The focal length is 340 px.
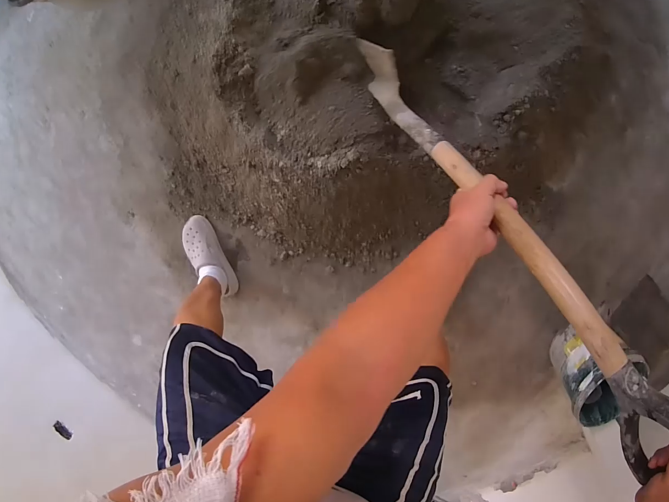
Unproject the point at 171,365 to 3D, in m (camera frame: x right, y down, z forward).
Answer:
(-0.298, 0.201, 0.536)

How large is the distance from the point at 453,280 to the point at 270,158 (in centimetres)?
53.8

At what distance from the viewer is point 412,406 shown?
522 mm

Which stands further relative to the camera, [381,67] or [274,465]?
[381,67]

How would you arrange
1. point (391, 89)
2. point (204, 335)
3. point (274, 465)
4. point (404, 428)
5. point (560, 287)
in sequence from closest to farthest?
point (274, 465), point (560, 287), point (404, 428), point (391, 89), point (204, 335)

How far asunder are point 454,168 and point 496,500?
6.695 ft

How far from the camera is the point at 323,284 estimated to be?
102.4 cm

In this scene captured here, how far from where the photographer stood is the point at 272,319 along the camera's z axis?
108.8 cm

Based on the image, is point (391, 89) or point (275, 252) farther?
point (275, 252)

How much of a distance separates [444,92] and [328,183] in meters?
0.368

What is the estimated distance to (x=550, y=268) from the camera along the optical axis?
1.118 feet

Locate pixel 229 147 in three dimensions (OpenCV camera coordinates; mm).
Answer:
(-261, -258, 783)

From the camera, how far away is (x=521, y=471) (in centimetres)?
137.8

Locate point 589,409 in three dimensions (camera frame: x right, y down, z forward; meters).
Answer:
(0.904, 0.552, 0.847)

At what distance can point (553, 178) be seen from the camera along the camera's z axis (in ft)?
2.706

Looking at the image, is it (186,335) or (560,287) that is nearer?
(560,287)

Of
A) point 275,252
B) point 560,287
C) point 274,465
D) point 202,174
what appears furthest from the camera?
point 275,252

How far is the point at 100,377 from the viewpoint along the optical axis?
1.381 meters

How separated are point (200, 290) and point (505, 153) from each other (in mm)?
826

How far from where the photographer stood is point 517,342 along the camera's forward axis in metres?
1.090

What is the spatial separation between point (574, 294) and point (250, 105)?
743 mm

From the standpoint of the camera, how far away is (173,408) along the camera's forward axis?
1.578 ft

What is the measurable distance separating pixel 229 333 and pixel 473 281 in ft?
2.748
